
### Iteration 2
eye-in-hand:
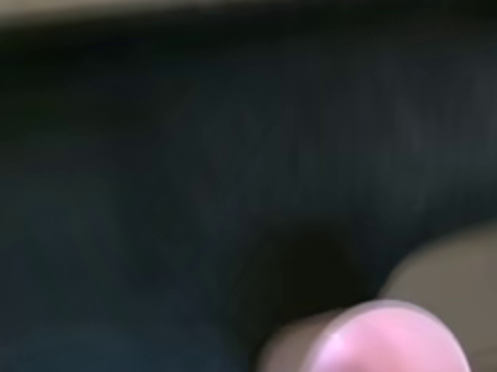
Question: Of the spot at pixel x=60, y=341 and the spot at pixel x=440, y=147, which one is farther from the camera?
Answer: The spot at pixel x=440, y=147.

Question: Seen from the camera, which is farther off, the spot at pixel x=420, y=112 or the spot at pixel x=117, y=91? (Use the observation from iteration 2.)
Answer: The spot at pixel x=420, y=112.


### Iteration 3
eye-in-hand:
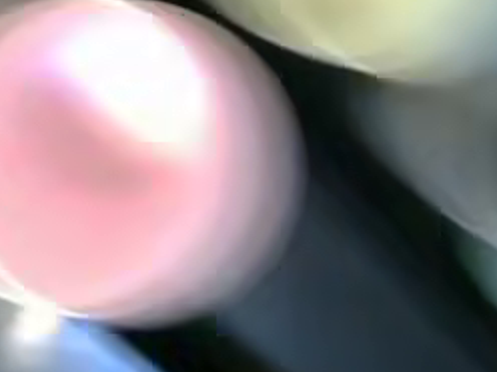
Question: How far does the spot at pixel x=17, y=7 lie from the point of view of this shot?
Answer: Approx. 22.1 centimeters.


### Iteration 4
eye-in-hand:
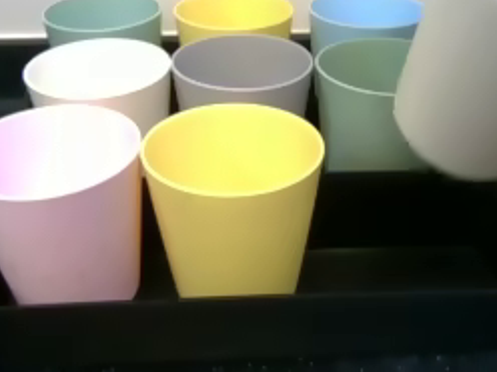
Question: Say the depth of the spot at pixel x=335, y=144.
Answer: Approx. 33.6 centimeters.

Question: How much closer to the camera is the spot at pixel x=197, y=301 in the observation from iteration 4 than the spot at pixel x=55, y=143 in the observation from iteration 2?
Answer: 4.2 centimeters.

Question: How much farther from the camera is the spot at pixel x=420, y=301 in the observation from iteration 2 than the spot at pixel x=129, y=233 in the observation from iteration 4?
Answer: 8.5 centimeters.


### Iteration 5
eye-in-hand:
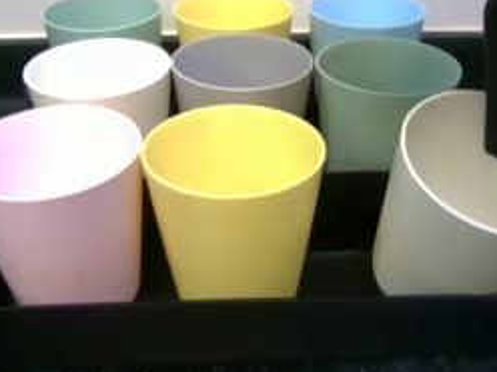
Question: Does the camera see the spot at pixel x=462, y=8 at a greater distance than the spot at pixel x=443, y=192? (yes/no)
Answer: Yes.

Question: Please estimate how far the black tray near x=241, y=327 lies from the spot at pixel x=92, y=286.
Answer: Approx. 6.2 centimeters.


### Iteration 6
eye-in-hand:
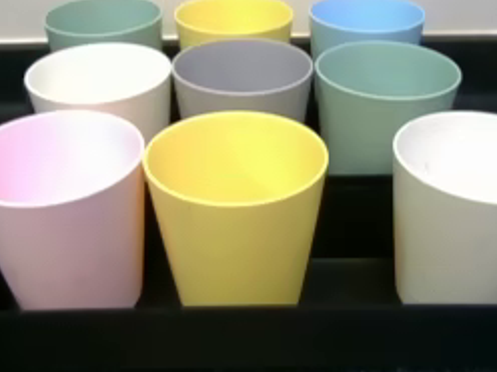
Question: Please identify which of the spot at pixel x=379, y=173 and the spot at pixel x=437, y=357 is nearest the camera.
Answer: The spot at pixel x=437, y=357.

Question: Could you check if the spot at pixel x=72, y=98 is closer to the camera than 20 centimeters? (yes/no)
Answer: No.

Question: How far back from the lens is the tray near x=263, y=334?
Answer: Approx. 26.5 centimeters.

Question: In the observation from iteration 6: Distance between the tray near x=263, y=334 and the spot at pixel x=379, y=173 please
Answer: Approx. 11.4 centimeters.

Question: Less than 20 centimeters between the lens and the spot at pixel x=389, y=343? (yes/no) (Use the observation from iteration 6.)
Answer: No.

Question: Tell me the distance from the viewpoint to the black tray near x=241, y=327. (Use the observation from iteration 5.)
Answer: Approx. 26.2 centimeters.

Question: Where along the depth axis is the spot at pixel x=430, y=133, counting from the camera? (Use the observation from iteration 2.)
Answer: Approx. 36.9 centimeters.

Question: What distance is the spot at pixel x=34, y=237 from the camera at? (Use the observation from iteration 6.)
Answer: Approx. 24.1 centimeters.

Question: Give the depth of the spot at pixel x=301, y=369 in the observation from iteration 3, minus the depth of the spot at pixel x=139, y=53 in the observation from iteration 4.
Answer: -8.6 centimeters.

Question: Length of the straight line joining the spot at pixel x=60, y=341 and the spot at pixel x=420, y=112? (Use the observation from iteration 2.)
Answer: Approx. 22.6 centimeters.

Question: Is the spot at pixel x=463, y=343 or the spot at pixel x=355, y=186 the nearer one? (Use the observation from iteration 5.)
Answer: The spot at pixel x=463, y=343.

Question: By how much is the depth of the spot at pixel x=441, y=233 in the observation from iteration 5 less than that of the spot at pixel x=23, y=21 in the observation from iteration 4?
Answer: 22.7 centimeters.

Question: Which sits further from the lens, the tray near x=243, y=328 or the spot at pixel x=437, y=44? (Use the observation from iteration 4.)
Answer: The tray near x=243, y=328.

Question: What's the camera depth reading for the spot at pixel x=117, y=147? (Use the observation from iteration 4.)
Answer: Approx. 28.5 centimeters.

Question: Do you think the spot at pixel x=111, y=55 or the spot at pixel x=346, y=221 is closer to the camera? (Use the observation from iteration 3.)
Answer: The spot at pixel x=111, y=55.

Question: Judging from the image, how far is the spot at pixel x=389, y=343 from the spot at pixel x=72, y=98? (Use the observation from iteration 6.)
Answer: Approx. 20.2 centimeters.

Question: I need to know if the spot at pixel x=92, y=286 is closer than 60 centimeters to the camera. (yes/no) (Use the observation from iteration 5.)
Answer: Yes.

